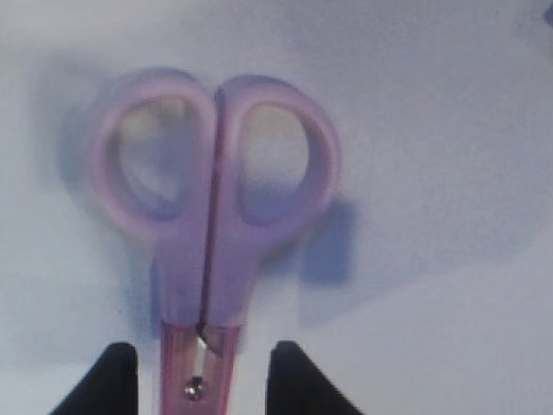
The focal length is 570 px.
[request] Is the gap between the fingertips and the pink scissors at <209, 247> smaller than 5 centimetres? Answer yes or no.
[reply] yes
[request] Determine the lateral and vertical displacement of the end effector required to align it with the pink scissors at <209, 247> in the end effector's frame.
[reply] 0.1 centimetres right and 2.4 centimetres up
